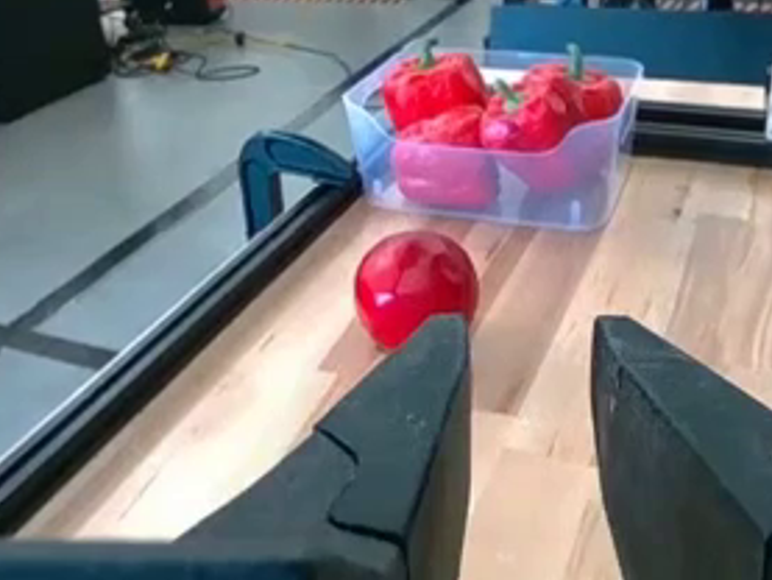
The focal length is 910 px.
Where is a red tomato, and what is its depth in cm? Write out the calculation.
Position in the image: (416, 271)
Edges: (357, 304), (472, 262)
Size in the image = sqrt((472 - 357)^2 + (304 - 262)^2) = 122 px
True size ≈ 6.6 cm
Distance from the camera = focal length * true size / size in the image = 910 * 6.6 / 122 = 49.2 cm
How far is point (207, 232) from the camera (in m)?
2.460
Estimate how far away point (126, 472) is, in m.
0.421
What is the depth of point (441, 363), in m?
0.089
